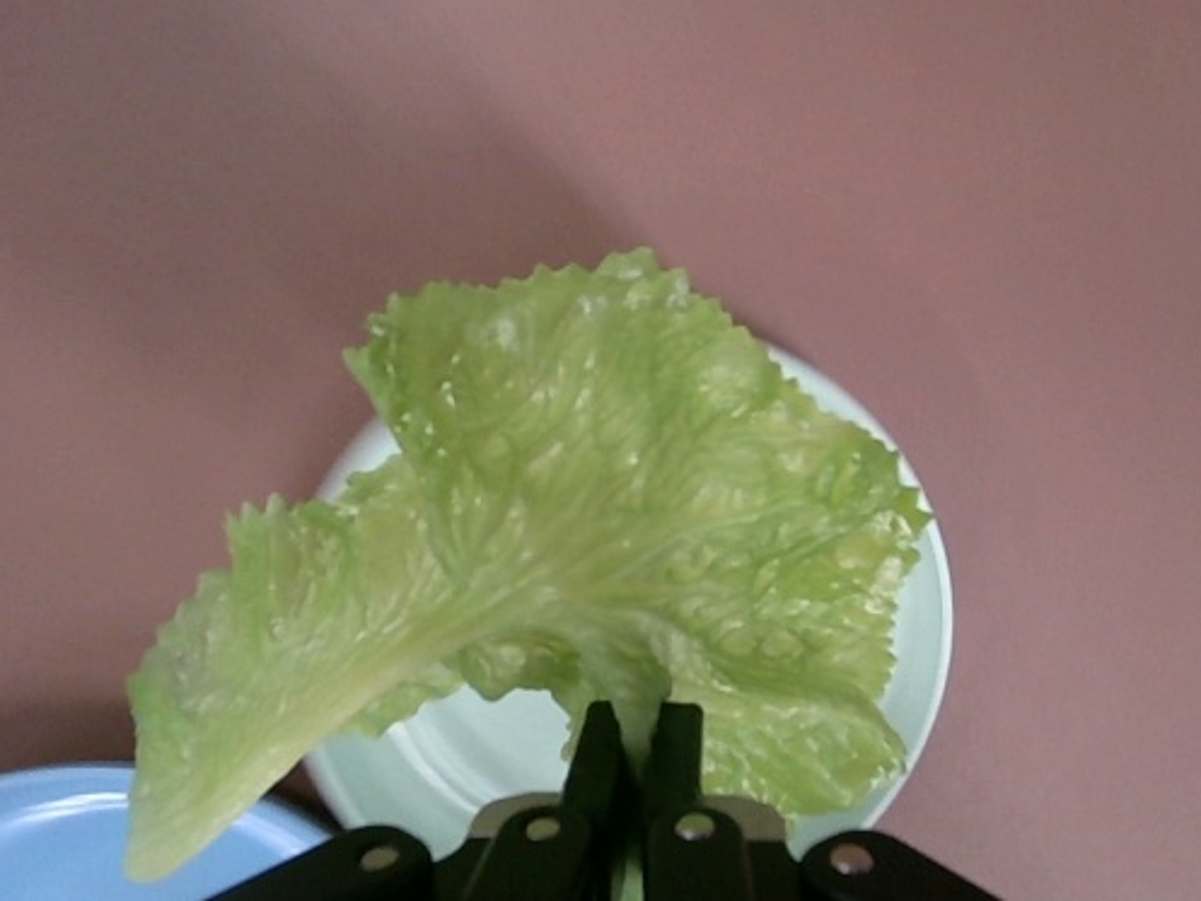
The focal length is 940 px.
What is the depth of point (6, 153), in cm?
25.2
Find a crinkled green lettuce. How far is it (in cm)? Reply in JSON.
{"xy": [622, 513], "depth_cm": 14.2}
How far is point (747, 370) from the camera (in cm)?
15.1
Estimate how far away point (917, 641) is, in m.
0.297
